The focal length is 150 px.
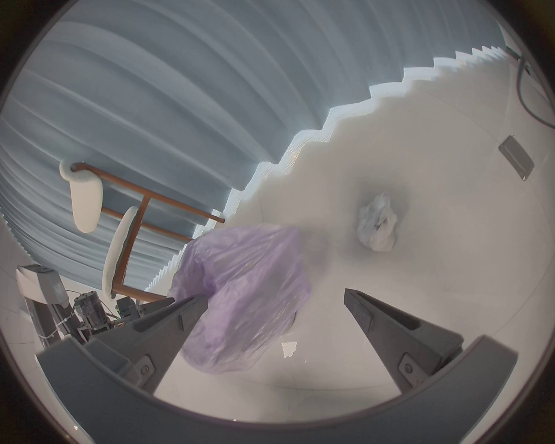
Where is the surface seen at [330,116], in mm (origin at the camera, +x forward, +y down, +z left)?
(532, -449, -228)

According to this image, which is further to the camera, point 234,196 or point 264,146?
point 234,196

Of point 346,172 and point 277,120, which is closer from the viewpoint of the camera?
point 346,172

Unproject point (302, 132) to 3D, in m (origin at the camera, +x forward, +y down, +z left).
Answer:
(0.598, -0.395, -0.115)

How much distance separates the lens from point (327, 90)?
43.4 centimetres

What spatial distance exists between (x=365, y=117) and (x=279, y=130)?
0.337 meters

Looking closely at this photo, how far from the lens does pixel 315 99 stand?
44.5 cm

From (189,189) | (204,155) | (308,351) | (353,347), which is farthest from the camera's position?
(189,189)

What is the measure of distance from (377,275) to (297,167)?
47.6 cm

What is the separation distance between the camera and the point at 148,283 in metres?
1.456

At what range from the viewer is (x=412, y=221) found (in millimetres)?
265

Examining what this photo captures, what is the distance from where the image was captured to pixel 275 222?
21.83 inches

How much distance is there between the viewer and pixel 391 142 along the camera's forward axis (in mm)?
347

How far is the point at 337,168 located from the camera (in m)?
0.453

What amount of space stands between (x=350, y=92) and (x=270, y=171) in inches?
19.01

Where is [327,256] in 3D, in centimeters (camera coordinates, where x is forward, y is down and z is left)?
(38.0, 9.0, -13.3)

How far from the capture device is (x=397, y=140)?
0.336m

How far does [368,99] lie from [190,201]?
2.923ft

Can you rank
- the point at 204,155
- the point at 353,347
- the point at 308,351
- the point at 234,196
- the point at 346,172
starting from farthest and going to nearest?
the point at 234,196 > the point at 204,155 > the point at 346,172 > the point at 308,351 > the point at 353,347

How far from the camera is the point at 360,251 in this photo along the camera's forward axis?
32.8 centimetres

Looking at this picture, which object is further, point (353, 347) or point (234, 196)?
point (234, 196)

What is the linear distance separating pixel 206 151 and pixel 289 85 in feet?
1.248

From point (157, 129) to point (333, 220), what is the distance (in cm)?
64.5
